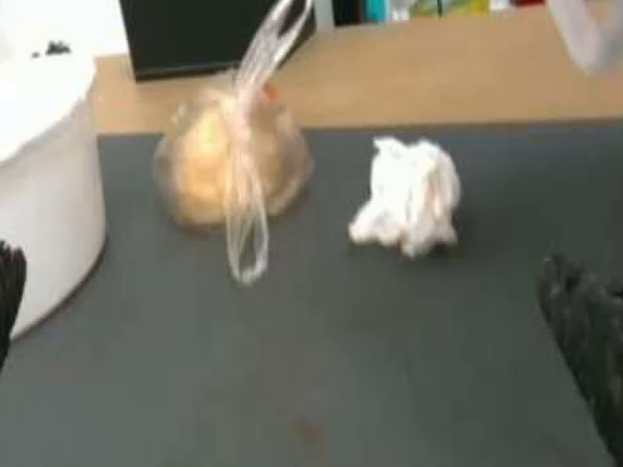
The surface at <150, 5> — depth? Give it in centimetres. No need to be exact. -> 70 centimetres
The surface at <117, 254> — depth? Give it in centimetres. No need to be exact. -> 42 centimetres
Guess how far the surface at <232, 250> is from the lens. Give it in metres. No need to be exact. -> 0.37 metres
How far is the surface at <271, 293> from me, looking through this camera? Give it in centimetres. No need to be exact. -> 36 centimetres
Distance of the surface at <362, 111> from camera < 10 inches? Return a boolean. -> false
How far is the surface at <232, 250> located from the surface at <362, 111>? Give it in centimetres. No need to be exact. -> 22 centimetres
